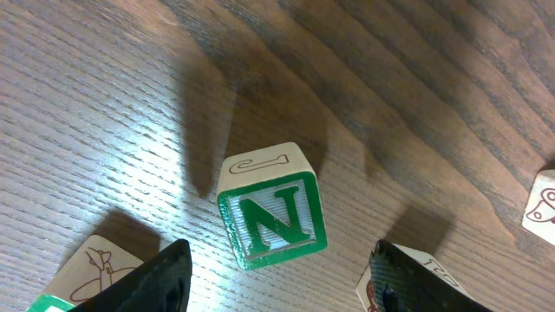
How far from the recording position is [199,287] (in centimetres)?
12.6

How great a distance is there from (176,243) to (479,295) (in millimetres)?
160

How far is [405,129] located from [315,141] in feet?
0.123

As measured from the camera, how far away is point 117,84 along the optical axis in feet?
0.312

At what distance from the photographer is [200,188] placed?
11.1 cm

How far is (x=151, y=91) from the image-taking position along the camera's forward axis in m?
0.097

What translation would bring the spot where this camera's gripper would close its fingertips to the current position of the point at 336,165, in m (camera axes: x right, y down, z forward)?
(0.024, -0.030, 0.020)

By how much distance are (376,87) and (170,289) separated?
97mm

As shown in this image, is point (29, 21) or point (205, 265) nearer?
point (29, 21)

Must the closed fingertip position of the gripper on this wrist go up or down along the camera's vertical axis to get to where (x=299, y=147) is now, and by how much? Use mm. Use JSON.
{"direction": "up", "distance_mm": 37}

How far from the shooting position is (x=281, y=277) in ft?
0.426

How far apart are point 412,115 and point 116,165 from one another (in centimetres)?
11.5

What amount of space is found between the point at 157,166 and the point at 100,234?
38mm

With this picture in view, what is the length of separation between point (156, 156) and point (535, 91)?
154 mm

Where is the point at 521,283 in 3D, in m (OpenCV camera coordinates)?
(0.131, 0.069, 0.151)

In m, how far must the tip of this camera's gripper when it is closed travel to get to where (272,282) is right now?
0.043

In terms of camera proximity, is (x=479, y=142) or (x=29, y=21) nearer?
(x=29, y=21)

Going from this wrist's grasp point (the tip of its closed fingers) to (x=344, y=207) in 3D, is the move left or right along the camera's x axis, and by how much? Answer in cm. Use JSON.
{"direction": "right", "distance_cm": 2.9}

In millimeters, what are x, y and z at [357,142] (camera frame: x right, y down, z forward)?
(31, -6, 113)

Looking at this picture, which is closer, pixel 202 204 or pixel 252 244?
pixel 252 244

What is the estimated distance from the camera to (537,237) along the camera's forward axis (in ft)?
0.464

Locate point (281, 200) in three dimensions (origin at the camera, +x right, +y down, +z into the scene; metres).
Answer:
(0.000, 0.013, 0.083)

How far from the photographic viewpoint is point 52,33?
88mm

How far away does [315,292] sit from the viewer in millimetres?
135

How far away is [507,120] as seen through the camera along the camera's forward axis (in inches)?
4.64
